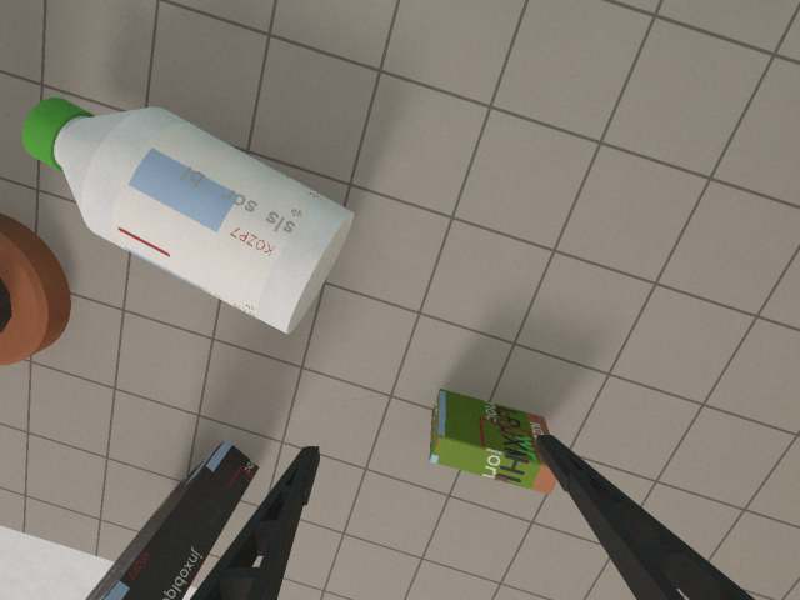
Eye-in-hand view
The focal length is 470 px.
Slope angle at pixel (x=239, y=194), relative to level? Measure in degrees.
roughly 43°

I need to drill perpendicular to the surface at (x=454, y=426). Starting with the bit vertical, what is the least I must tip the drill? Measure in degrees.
roughly 90°

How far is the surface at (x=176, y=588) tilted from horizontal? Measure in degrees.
roughly 90°

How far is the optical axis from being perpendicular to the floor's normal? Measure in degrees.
roughly 71°

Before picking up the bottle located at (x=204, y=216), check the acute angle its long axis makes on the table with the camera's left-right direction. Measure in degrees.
roughly 28°

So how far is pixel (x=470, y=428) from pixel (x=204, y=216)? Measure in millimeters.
roughly 161 mm

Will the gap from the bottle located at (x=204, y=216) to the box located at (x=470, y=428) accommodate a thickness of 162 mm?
nope

